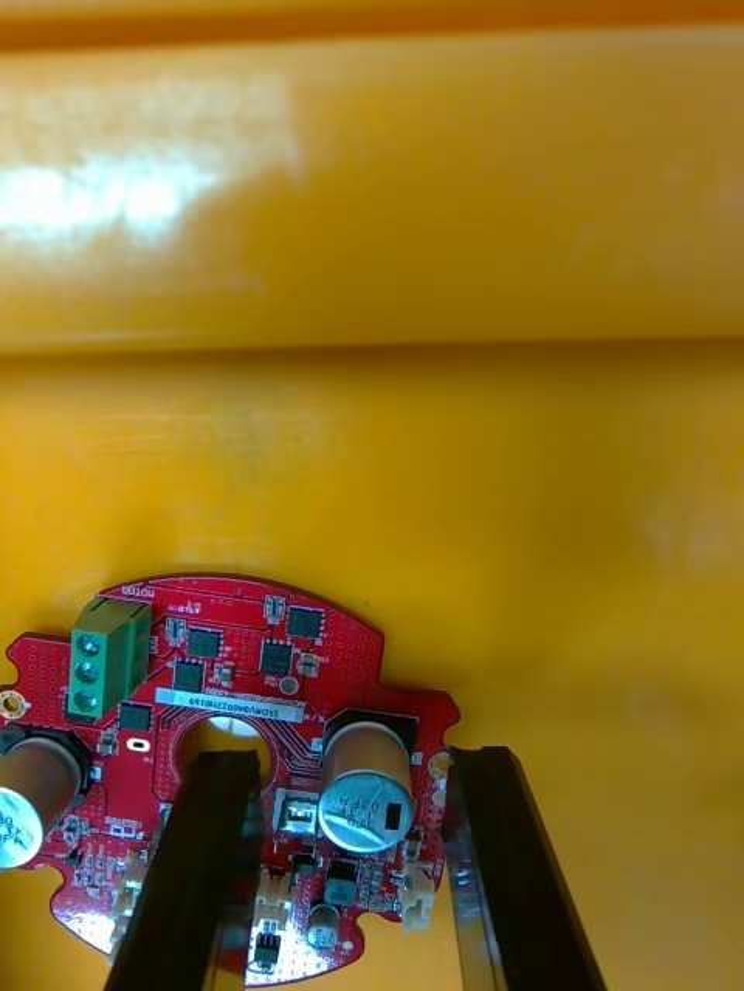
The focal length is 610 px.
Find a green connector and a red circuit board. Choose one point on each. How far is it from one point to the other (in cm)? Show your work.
Green connector: pixel (109, 652), depth ≈ 10.1 cm
Red circuit board: pixel (127, 793), depth ≈ 12.0 cm
Difference across the image ≈ 3.4 cm
Depth difference = 12.0 - 10.1 = 1.9 cm
Straight-line distance = sqrt(difference across the image^2 + depth difference^2) = sqrt(3.4^2 + 1.9^2) = 3.9 cm
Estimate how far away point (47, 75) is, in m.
0.088
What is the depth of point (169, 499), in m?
0.107
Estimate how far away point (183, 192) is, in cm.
9.3
